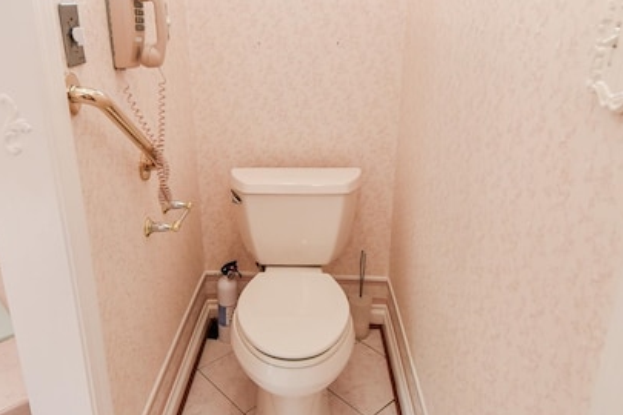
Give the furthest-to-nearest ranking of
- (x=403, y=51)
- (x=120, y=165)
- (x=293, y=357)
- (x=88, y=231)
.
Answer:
(x=403, y=51), (x=293, y=357), (x=120, y=165), (x=88, y=231)

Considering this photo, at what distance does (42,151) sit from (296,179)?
3.46 ft

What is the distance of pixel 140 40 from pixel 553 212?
0.96 meters

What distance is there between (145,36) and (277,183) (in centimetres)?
71

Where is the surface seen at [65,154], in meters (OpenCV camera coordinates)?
(-0.44, -0.09, 0.86)

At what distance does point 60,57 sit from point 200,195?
127 centimetres

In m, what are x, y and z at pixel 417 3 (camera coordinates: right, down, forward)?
(0.35, -0.67, 1.63)

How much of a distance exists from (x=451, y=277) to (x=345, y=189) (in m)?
0.61

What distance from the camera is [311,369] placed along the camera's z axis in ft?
4.62

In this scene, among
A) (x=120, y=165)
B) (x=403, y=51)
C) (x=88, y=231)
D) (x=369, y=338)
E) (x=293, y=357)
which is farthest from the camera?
(x=369, y=338)

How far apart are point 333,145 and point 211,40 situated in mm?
618

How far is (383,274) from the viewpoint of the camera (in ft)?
7.32

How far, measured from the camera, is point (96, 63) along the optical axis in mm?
1024

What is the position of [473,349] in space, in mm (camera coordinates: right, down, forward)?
(347, 307, 1099)

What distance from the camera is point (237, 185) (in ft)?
5.86

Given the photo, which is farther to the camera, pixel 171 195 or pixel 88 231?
pixel 171 195

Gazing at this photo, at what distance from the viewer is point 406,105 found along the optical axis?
181 centimetres

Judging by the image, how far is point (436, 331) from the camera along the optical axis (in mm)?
1407

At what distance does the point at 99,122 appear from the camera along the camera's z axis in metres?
1.05

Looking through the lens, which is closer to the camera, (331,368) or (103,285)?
(103,285)

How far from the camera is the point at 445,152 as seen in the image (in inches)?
51.9

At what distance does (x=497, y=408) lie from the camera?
0.95 meters
